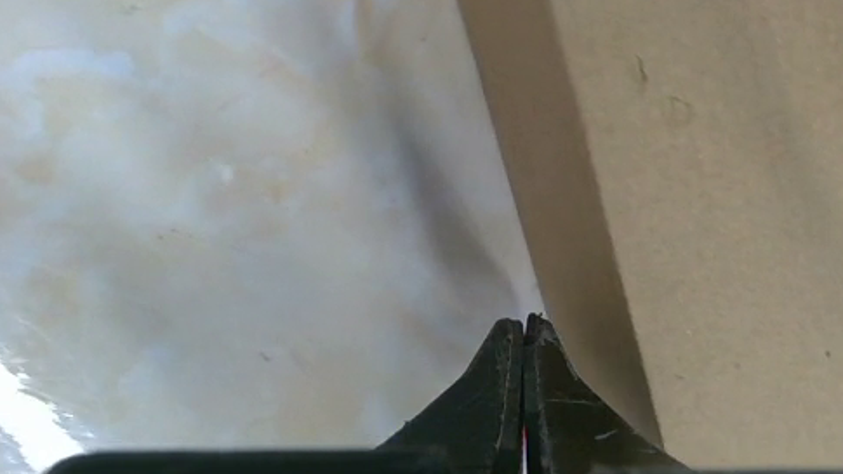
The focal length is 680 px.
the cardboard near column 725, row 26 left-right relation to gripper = right
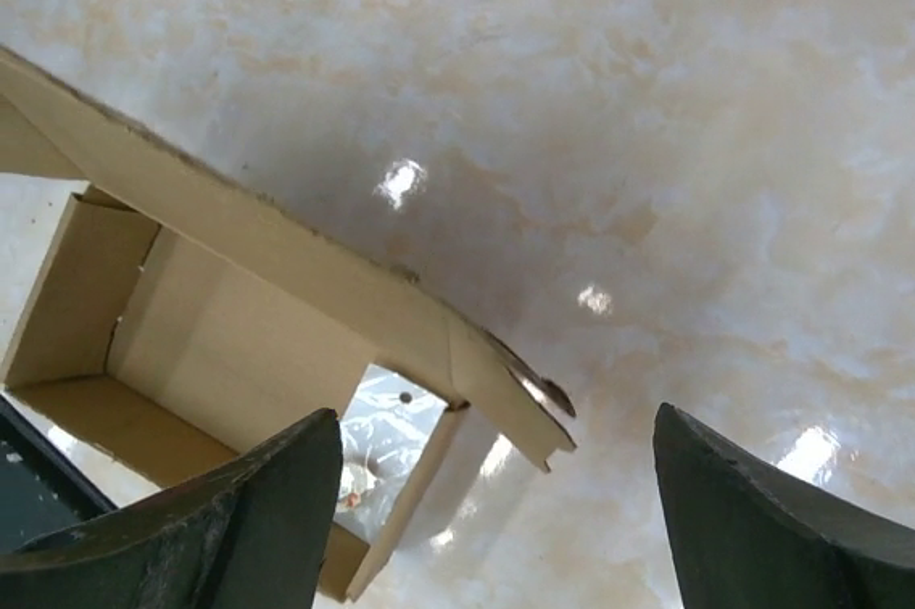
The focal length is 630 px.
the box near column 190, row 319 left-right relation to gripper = left
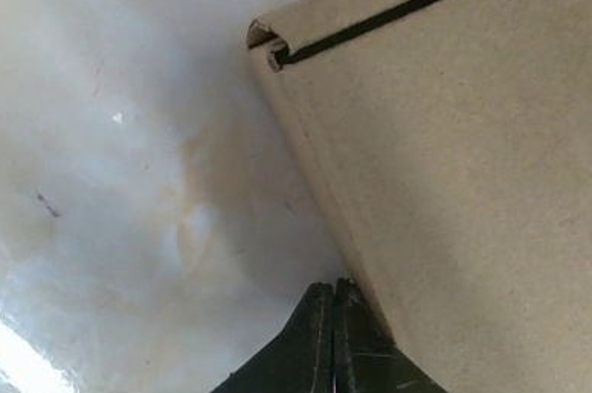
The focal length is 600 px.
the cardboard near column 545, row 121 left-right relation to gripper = right
